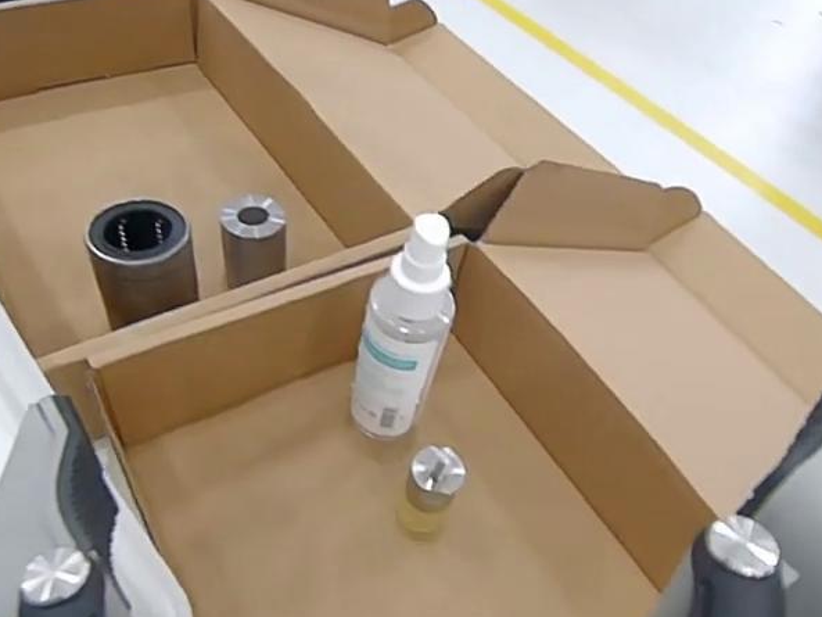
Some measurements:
Operator: For a two-finger grasp, how wide is the bottle at (409, 319), in m?
Robot: 0.040 metres
Operator: how far away is the cylindrical bearing at (144, 253) from the camera in this shot
Use m.
Robot: 0.333 metres
Operator: Distance, the bottle at (409, 319) to the cylindrical bearing at (144, 253), in m?
Robot: 0.144 metres
